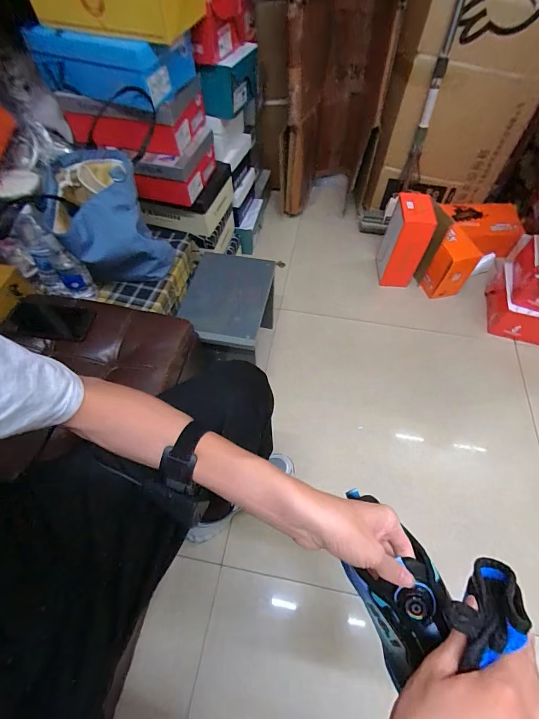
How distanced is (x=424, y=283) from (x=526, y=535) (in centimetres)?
78.0

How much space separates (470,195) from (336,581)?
4.581ft

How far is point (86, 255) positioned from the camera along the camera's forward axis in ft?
2.303

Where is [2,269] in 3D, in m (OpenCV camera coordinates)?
(-0.587, -0.197, 0.757)

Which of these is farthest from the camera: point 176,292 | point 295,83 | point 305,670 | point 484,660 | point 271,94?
point 271,94

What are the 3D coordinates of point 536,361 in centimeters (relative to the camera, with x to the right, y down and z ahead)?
(86.4, 0.5, 111.3)

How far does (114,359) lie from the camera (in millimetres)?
696

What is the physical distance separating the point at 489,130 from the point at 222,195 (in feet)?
3.009

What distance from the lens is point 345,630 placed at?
2.420 feet

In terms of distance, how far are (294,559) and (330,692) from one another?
0.237m

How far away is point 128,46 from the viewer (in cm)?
72.1

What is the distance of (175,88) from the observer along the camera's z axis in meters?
0.831

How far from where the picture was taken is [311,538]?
314mm

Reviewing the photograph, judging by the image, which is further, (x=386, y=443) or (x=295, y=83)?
(x=295, y=83)

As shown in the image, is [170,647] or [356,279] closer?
[170,647]

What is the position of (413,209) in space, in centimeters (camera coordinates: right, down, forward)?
(45.5, -47.2, 108.5)

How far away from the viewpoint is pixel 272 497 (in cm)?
32.0

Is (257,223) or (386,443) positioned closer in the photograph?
(386,443)

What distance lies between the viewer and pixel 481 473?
3.052 feet

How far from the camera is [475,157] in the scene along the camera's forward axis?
4.005 feet

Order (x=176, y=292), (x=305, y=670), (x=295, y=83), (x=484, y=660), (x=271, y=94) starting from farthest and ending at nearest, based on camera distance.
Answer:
(x=271, y=94), (x=295, y=83), (x=176, y=292), (x=305, y=670), (x=484, y=660)

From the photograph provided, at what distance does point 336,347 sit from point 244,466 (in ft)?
2.784

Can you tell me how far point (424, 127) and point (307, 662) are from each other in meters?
1.536
